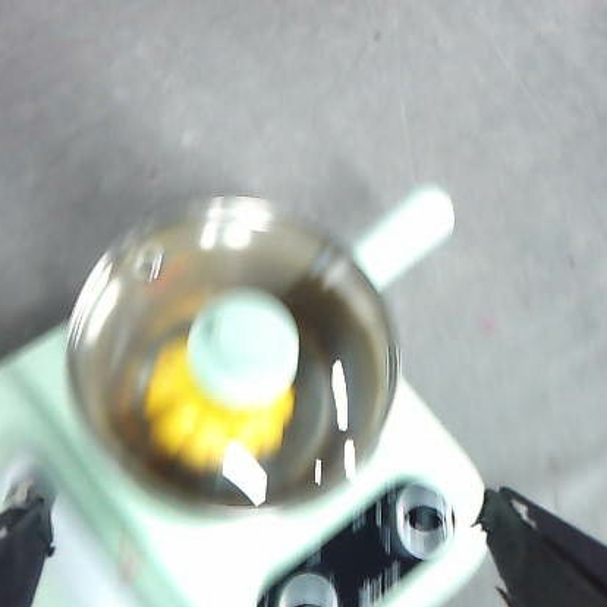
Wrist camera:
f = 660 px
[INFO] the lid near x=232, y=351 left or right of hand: Left
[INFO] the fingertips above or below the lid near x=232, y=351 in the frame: Below
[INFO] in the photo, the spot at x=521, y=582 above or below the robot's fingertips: Below
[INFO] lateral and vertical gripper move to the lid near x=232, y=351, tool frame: Left 1.7 centimetres, down 2.4 centimetres
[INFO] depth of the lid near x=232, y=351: 27.4 centimetres
